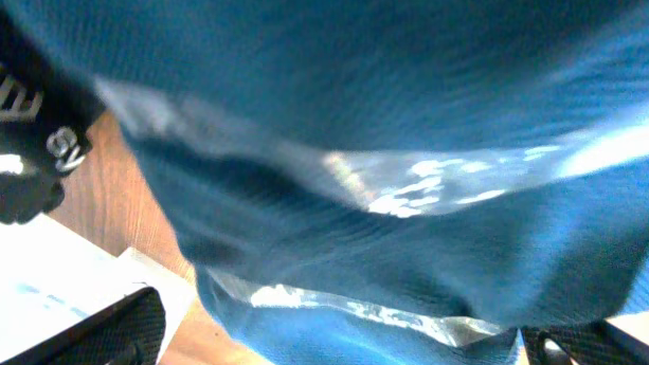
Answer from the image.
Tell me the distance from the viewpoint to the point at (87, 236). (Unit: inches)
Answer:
It's roughly 12.0 in from the lens.
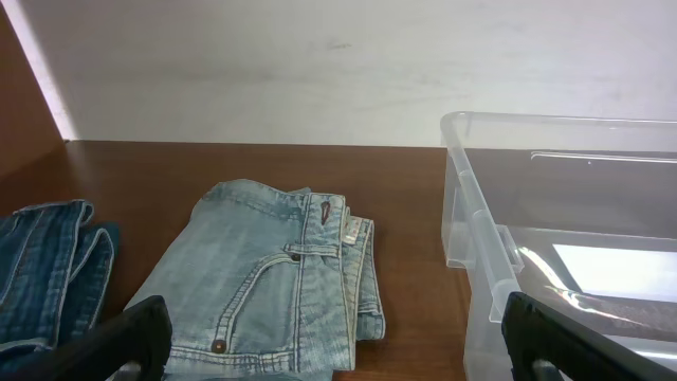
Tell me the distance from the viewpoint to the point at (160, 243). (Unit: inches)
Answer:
It's roughly 15.4 in from the lens.
